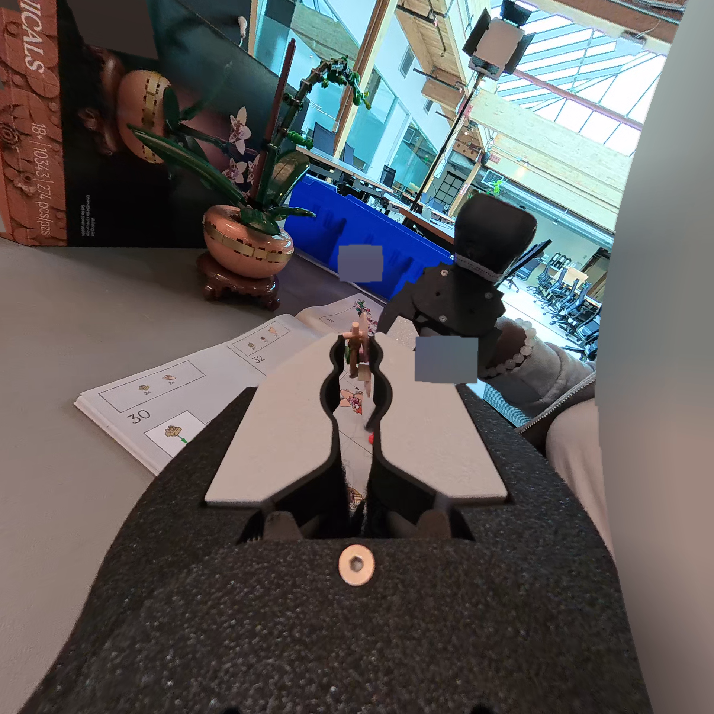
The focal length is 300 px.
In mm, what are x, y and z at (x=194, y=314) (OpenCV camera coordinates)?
(-138, -36, 254)

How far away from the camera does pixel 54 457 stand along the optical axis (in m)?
0.13

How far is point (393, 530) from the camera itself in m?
0.17

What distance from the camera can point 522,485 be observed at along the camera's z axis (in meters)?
0.07

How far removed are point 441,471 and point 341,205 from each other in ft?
1.48

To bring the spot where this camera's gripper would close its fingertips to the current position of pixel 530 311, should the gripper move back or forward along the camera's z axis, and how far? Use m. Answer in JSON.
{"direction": "forward", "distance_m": 4.638}

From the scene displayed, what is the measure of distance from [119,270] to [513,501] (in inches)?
12.61

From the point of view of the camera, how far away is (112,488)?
132 millimetres

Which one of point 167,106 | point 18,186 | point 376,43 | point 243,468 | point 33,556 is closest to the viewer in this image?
point 243,468

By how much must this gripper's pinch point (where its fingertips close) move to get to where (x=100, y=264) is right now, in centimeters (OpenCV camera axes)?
(-21.4, -6.8, 10.6)

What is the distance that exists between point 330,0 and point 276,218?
19.377 feet

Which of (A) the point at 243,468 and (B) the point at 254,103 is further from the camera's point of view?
(B) the point at 254,103

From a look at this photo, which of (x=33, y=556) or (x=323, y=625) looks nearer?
(x=323, y=625)

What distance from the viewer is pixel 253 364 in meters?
0.24

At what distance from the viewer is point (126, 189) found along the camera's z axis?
0.846 feet

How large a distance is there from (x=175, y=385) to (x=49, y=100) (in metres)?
0.20

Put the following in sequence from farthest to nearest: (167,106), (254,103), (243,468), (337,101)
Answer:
(337,101)
(254,103)
(167,106)
(243,468)

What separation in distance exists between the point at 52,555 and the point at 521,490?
158 mm

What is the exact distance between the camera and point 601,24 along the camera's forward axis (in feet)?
9.58

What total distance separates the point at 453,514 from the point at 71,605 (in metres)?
0.13

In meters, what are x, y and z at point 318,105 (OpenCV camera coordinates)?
(-0.577, -3.765, 4.489)

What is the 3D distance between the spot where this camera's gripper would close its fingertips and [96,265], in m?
0.25

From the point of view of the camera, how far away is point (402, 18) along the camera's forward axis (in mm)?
4573

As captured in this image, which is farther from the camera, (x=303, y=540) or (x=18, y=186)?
(x=18, y=186)

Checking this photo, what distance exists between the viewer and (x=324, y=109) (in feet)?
14.83

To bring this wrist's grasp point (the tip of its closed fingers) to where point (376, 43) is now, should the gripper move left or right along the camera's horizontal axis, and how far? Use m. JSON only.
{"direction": "right", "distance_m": 0.245}

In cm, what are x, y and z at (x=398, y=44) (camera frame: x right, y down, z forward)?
(66.2, -503.5, 482.6)
